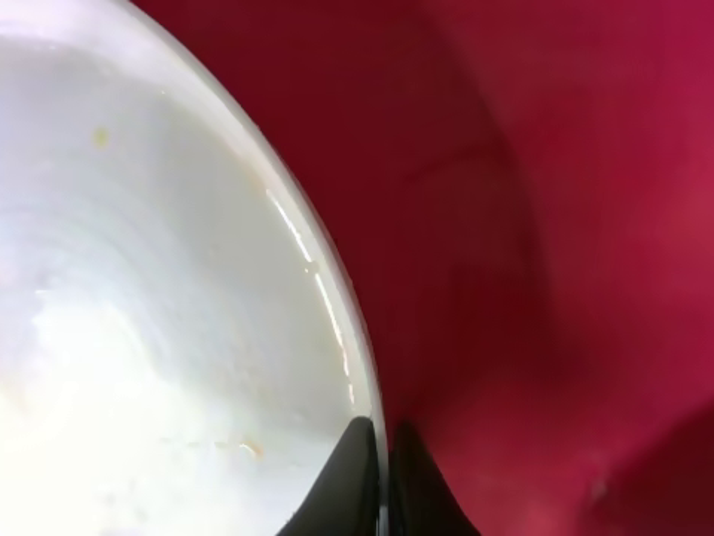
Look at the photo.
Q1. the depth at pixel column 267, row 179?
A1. About 97 millimeters

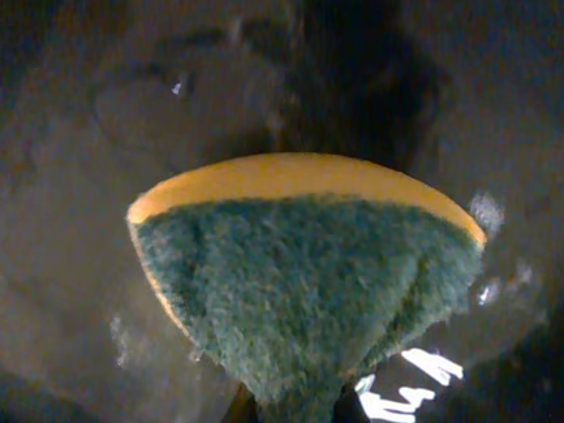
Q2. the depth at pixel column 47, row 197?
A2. About 113 millimeters

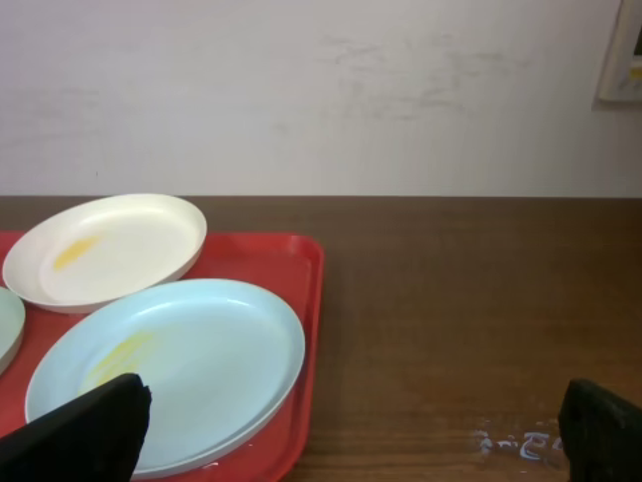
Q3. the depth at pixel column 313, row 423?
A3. About 298 millimeters

